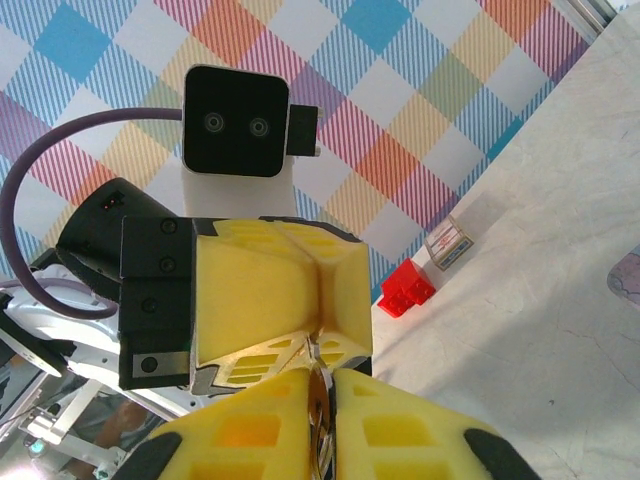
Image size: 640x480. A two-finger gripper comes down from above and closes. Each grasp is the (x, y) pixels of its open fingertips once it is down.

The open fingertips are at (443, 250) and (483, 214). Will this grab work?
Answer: No

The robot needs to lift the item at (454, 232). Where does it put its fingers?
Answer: [[430, 262], [470, 224]]

